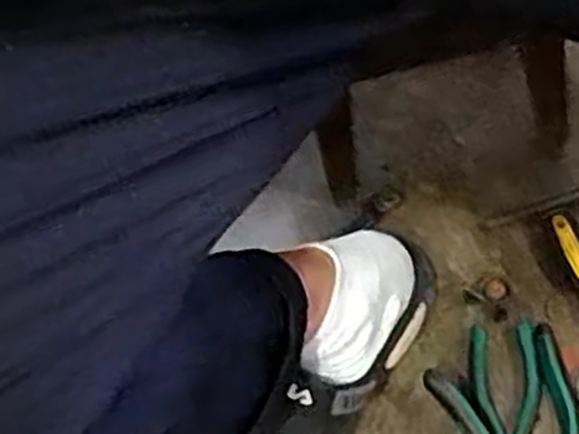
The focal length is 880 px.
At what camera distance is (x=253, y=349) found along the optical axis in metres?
0.53

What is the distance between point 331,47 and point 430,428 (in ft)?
1.21

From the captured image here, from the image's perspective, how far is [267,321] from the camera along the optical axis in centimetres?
54.0

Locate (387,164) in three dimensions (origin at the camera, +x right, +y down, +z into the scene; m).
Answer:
(0.091, -0.048, 0.804)

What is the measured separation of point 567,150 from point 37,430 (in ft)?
1.73

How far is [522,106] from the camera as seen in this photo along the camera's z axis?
79.8 centimetres

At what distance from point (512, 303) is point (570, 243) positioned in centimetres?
7.0

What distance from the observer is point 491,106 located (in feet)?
2.66

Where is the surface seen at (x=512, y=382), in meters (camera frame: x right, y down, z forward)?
(0.179, 0.134, 0.694)

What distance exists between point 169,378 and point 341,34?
0.19 meters

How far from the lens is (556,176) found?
75.6cm

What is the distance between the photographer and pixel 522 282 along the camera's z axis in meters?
0.73

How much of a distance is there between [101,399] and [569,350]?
0.41 metres

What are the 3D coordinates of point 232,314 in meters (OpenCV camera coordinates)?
(-0.029, 0.055, 0.521)

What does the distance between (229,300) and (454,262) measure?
288 mm

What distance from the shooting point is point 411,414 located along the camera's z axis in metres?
0.71

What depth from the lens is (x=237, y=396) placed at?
537mm

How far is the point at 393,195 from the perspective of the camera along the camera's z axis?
78.8 centimetres
